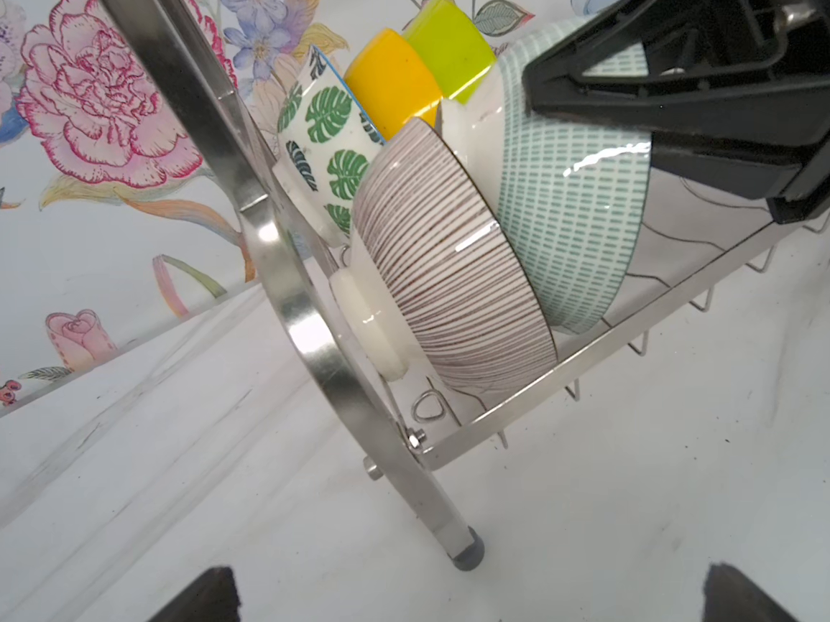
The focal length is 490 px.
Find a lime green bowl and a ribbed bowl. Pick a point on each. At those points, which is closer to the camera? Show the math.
Lime green bowl: at (450, 44), depth ≈ 24.8 cm
Ribbed bowl: at (444, 253), depth ≈ 15.4 cm
Compare the depths: 15.4 < 24.8
Closer: ribbed bowl
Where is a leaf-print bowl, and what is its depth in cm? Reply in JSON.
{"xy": [322, 142], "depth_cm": 23.7}
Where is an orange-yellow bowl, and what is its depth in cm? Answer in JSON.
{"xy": [389, 81], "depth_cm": 24.7}
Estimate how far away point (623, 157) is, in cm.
14.1
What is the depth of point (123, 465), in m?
0.332
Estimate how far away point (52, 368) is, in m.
0.460
